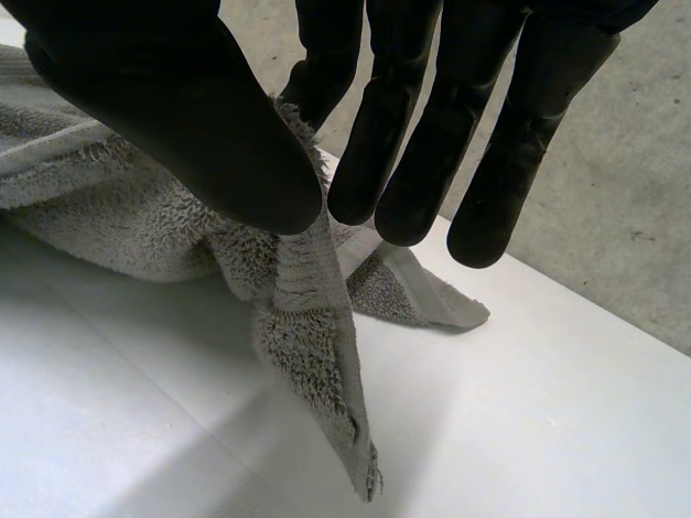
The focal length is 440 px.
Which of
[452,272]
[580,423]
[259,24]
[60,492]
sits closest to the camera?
[60,492]

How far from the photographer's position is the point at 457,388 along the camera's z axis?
295 millimetres

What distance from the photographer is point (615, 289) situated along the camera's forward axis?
59.0 centimetres

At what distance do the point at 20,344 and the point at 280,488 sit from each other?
13.1 cm

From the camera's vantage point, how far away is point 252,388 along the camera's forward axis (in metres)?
0.219

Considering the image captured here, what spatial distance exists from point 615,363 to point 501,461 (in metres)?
0.273

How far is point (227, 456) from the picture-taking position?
0.606 feet

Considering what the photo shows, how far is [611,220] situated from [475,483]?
0.477 metres

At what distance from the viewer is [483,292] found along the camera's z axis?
1.534ft

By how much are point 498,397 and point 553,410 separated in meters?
0.050

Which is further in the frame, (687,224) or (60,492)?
(687,224)

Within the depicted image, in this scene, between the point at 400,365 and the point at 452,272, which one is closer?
the point at 400,365

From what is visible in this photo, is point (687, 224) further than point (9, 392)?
Yes

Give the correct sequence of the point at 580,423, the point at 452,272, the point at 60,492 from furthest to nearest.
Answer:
the point at 452,272 → the point at 580,423 → the point at 60,492

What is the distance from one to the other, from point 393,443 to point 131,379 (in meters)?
0.134

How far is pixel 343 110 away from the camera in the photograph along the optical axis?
708 millimetres

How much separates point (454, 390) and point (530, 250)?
40.3 centimetres

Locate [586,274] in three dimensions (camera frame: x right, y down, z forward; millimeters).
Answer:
(334, 22, 602)

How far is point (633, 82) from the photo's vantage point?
0.528 m

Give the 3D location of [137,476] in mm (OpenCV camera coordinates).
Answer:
(-79, 83, 163)

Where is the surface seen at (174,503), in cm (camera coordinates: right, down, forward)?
(-6.4, 9.1, 16.1)

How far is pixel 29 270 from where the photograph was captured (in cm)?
22.5

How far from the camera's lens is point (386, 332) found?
0.318m
